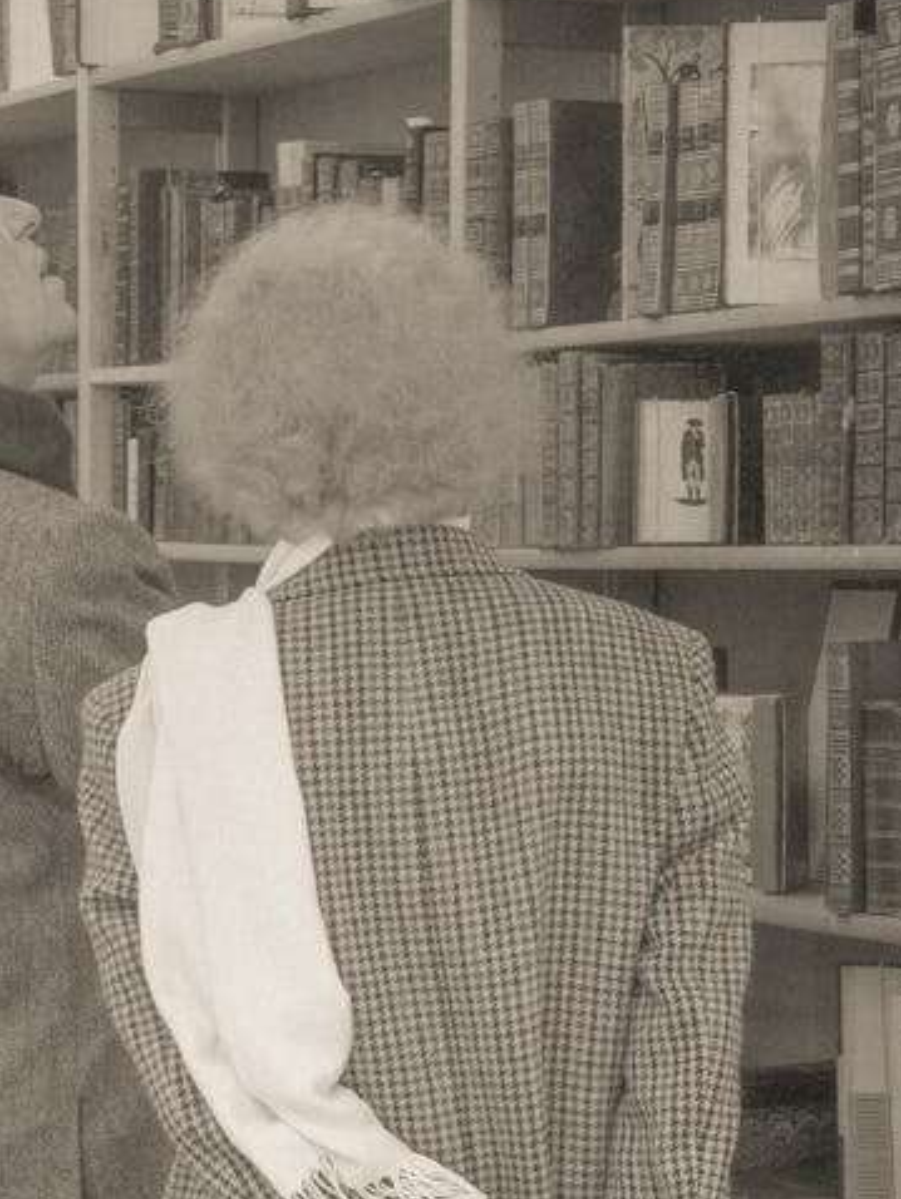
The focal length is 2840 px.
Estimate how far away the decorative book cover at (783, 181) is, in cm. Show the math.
Opposite edges: (776, 20), (776, 306)
Physical span ~ 25.8 cm
Span in the image = 306 - 20 = 286 px
Distance from the camera = focal length * physical span / span in the image = 2840 * 25.8 / 286 = 256.2 cm
